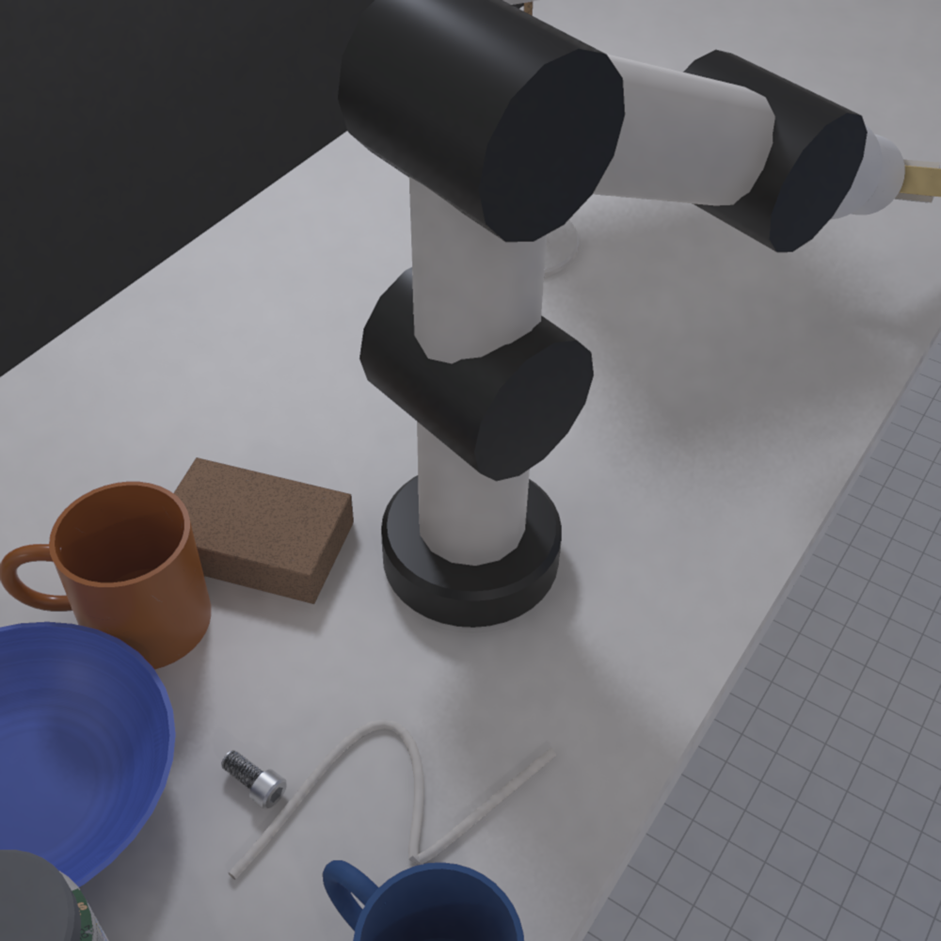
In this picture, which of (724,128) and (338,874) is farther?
(724,128)

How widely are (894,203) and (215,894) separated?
804 millimetres

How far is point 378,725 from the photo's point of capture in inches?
25.75

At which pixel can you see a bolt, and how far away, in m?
(255, 779), 0.621 m

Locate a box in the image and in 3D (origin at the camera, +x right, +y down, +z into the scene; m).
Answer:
(264,528), at (-0.128, 0.036, 0.719)

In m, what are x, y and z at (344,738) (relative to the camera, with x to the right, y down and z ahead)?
(-0.070, 0.150, 0.649)

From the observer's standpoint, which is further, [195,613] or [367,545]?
[367,545]

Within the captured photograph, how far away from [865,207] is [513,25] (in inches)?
16.00

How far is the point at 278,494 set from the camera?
2.423 feet

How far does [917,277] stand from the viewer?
951 millimetres

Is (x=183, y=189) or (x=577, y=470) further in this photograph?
(x=183, y=189)

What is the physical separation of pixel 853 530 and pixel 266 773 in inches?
61.82

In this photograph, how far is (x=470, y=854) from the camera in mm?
608

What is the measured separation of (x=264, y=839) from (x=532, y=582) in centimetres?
21.0

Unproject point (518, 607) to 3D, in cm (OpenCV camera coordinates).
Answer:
(2.9, 8.3, 70.0)

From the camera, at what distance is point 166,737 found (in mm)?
612

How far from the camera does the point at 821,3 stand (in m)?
1.28

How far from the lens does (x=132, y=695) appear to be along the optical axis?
64.4cm

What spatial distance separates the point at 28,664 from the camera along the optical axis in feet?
2.16
